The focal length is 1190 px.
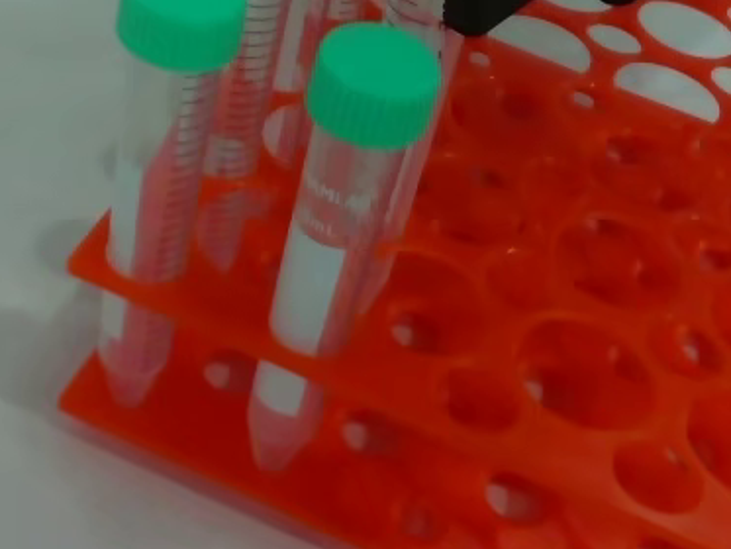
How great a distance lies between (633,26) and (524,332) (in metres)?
0.13

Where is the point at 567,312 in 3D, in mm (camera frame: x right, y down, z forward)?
(41, 8, 247)

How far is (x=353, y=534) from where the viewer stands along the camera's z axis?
0.822 ft

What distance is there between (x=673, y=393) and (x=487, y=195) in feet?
0.23

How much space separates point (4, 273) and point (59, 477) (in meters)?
0.06

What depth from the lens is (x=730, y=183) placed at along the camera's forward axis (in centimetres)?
30.6

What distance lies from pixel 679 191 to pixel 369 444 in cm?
10.3

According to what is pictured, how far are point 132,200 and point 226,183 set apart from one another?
0.133 feet

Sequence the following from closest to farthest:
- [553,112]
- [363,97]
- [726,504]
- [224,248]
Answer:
1. [363,97]
2. [726,504]
3. [224,248]
4. [553,112]

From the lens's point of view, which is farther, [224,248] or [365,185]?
[224,248]

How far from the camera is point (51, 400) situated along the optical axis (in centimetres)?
26.1

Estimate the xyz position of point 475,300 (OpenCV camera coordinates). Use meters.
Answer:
(0.022, 0.005, 0.243)

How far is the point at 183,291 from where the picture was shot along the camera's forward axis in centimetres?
22.6

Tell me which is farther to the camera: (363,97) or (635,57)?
(635,57)

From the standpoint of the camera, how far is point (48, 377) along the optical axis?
0.27 meters

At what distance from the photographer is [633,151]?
31.6 cm

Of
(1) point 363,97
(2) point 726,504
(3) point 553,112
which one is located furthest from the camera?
(3) point 553,112

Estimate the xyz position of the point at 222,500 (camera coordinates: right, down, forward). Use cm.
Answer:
(-3.1, 4.8, 25.5)

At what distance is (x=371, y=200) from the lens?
0.649 ft

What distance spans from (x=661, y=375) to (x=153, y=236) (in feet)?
0.34

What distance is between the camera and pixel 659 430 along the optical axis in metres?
0.23

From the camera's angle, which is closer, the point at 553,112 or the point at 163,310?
the point at 163,310

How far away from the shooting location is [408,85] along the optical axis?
7.22 inches
